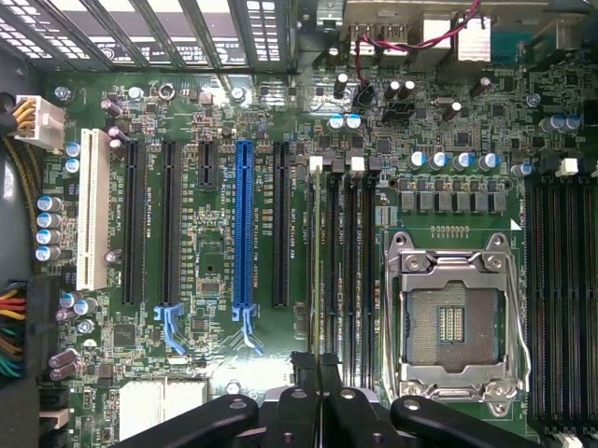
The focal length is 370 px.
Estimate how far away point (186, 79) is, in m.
0.211
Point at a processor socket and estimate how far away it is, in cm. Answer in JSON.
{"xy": [455, 321], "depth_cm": 20.5}
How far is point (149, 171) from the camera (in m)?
0.209
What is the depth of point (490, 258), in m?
0.204
